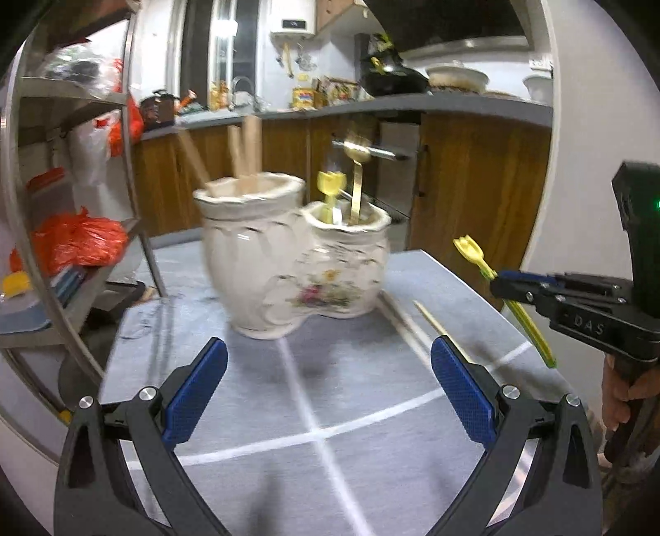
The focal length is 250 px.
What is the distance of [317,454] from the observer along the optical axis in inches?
5.36

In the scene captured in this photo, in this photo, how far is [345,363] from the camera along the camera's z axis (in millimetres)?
207

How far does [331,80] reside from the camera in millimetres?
1130

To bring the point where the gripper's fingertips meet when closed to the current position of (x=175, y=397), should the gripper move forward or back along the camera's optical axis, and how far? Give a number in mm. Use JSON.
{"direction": "back", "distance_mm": 65}

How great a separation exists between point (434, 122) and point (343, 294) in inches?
22.64

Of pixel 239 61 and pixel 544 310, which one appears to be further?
pixel 239 61

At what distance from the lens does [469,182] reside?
491 millimetres

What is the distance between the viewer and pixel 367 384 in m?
0.19

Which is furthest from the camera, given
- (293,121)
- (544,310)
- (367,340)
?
(293,121)

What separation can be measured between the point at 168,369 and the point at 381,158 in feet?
2.81

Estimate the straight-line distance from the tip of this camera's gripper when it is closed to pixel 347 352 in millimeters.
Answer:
96

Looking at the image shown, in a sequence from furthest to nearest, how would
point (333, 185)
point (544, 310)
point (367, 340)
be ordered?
point (333, 185) → point (367, 340) → point (544, 310)

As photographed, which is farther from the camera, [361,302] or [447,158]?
[447,158]

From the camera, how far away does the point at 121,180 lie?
3.592ft

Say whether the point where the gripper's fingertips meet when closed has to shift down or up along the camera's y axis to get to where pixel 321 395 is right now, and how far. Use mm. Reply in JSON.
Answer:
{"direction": "down", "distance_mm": 61}

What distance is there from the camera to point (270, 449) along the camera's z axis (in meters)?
0.14

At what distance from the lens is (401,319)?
0.25m

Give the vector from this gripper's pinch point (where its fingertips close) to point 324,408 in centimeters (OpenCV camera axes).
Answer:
(-0.2, 6.7, 3.8)

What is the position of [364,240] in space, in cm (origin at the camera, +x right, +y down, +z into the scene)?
(3.1, -2.5, 20.9)

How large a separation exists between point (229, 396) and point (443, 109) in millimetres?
661

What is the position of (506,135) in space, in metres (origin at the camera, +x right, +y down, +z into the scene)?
(0.357, -0.269, 0.357)

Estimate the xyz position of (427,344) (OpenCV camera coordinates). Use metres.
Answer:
(0.096, 0.070, 0.222)

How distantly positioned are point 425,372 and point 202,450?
0.616 ft

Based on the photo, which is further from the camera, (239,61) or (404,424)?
(239,61)

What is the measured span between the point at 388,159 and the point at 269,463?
846 mm

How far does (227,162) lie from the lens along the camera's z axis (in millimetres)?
1385

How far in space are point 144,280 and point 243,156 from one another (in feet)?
4.55
